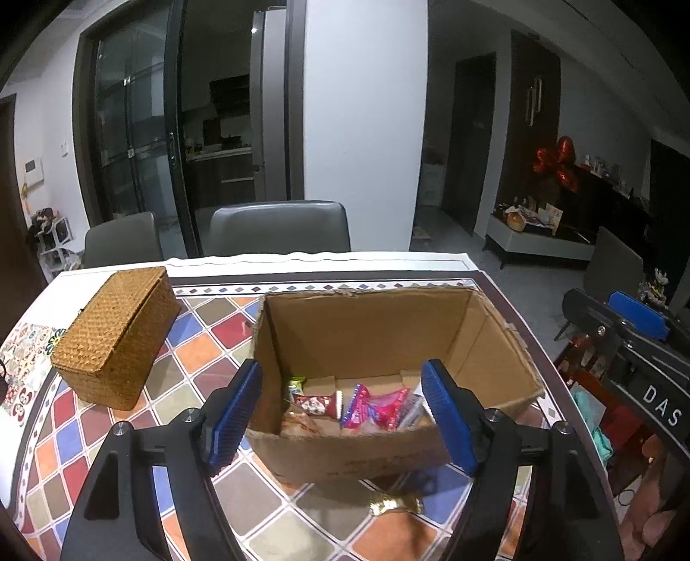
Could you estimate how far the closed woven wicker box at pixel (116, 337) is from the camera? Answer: about 0.260 m
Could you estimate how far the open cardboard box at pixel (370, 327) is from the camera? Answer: about 0.284 m
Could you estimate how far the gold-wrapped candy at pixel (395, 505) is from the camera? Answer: about 0.201 m
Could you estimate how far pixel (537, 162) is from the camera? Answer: about 1.696 m
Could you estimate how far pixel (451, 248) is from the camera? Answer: about 2.317 m
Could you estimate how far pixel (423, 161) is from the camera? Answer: about 3.097 m
